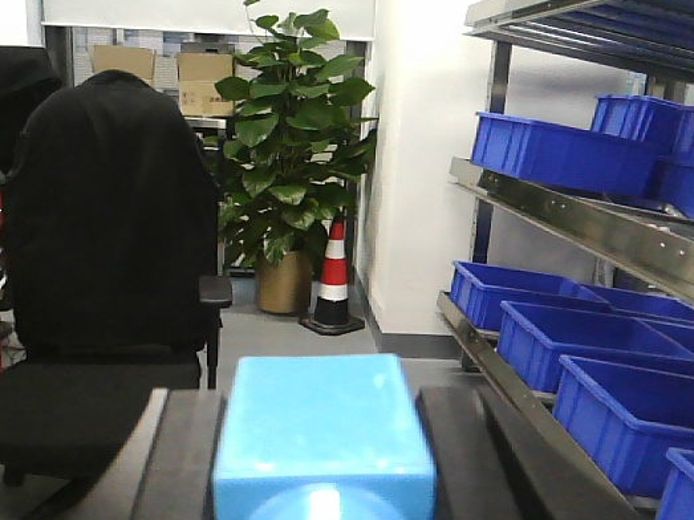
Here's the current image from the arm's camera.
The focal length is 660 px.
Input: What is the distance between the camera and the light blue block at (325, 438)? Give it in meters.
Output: The camera is 0.09 m from the light blue block at (325, 438).
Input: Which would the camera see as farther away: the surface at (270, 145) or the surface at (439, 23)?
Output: That would be the surface at (270, 145).
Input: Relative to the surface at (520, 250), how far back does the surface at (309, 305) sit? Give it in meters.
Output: By about 0.54 m.
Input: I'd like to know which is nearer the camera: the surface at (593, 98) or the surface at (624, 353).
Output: The closer one is the surface at (624, 353).
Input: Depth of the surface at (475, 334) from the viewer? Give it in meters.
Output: It's roughly 2.17 m from the lens.
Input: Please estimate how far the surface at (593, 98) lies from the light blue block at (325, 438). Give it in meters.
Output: approx 2.62 m
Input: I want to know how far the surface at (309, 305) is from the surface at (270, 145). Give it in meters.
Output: ~0.80 m
